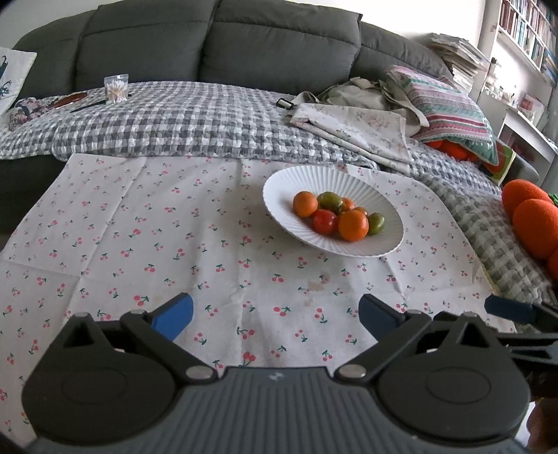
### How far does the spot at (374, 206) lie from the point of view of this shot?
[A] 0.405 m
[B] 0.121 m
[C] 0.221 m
A

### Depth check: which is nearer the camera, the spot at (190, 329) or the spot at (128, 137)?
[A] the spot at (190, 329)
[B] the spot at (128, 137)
A

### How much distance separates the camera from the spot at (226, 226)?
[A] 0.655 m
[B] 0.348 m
B

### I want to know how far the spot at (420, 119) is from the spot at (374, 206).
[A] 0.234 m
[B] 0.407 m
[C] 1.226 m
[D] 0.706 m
B

